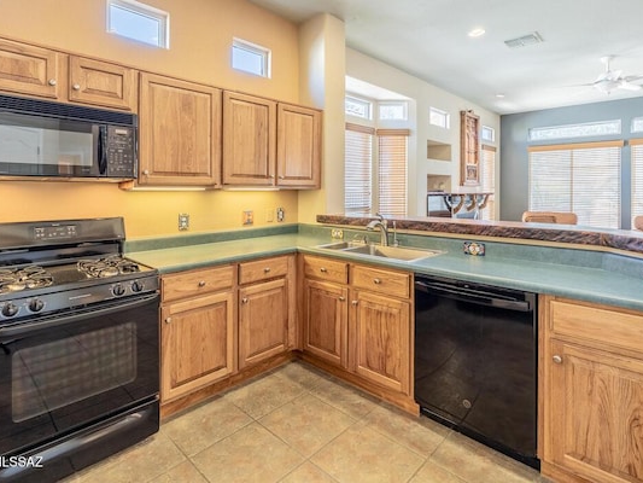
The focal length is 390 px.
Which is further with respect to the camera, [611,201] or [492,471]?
[611,201]

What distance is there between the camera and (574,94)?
22.4 ft

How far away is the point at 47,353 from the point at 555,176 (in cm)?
878

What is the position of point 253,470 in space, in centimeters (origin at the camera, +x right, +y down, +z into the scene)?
(-34, 117, 200)

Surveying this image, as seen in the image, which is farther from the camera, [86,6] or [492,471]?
[86,6]

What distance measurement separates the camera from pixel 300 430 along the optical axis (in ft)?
7.65

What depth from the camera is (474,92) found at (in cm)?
667

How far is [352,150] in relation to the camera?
5257mm

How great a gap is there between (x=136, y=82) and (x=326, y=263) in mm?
1716

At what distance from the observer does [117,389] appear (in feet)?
7.04

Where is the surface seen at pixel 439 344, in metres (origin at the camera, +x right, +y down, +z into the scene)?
(0.69, 0.60, 2.27)

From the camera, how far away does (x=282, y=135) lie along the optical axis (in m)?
3.36

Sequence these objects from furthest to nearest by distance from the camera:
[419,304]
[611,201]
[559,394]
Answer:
[611,201] > [419,304] > [559,394]

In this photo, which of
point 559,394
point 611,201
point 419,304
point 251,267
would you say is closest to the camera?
point 559,394

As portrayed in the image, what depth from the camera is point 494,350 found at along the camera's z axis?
6.64ft

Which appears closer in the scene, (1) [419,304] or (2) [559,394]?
(2) [559,394]

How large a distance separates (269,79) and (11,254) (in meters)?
2.48

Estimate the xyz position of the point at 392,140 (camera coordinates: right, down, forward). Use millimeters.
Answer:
(1040, -1464, 5656)

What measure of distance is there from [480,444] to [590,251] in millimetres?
1267

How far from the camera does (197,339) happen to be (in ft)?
8.32

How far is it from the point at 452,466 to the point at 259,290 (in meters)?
1.64

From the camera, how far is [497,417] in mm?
2033

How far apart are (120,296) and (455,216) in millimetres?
5312
